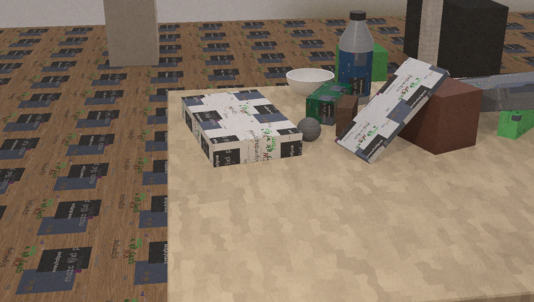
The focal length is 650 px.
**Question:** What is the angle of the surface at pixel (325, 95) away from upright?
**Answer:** 90 deg.

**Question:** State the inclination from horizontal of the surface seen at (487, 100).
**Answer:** 90 deg.

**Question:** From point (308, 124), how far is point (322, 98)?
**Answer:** 10.2 cm.

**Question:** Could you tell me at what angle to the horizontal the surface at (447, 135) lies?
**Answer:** 90 deg.

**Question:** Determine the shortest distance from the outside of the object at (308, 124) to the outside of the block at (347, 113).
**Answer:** 3.1 cm.

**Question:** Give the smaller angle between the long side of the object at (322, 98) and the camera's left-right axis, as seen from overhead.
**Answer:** 66 deg.

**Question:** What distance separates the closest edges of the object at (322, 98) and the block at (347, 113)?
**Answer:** 0.9 cm.

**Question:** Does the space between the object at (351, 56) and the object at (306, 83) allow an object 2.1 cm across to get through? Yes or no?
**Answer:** No.

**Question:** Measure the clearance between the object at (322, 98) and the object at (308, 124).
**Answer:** 6.0 cm.

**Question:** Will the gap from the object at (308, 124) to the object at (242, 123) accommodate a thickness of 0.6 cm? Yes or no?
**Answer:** Yes.

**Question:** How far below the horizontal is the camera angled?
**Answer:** 23 deg.

